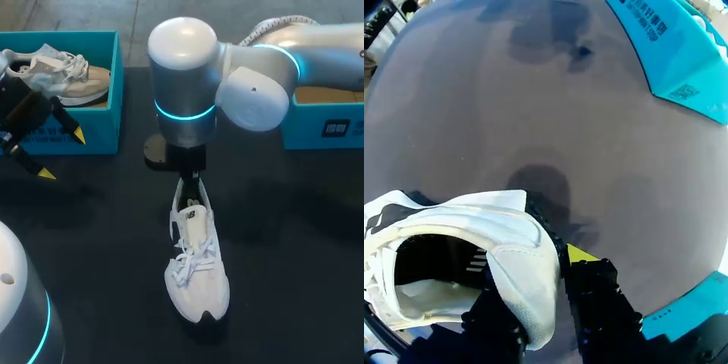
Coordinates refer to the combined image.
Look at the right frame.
Input: Checking: how far is the spot at (461, 82) from the spot at (648, 221) (inches)?
Output: about 12.5 inches
Input: How far away does the spot at (627, 104) sit from the point where this was shot (inches)?
Output: about 6.9 inches
Input: Say the depth of the spot at (528, 182). Use inches.
Output: about 6.7 inches
Input: How far is the spot at (627, 104) from the spot at (675, 273) (inches)?
Output: about 12.0 inches
Input: Calculate the distance from the spot at (528, 182) to the spot at (686, 220). Use inches.
Output: about 10.2 inches
Input: What is the distance between the camera and the spot at (648, 221) (inches)?
Output: about 7.1 inches
